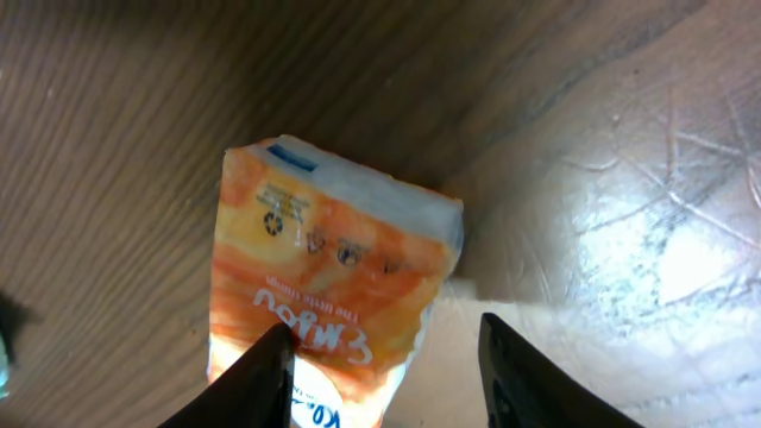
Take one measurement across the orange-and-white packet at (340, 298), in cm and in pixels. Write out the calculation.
True size ≈ 5.2 cm
Edges: (213, 249), (425, 331)
Apparent size = √((425 - 213)² + (331 - 249)²) = 227 px
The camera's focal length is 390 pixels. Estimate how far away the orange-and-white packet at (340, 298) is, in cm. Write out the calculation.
Distance = focal length · true size / apparent size = 390 · 5.2 / 227 = 8.9 cm
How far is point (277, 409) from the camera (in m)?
0.083
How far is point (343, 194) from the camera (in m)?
0.083
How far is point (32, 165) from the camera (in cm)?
12.9
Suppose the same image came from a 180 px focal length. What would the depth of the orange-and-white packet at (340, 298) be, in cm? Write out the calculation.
Distance = focal length · true size / apparent size = 180 · 5.2 / 227 = 4.1 cm
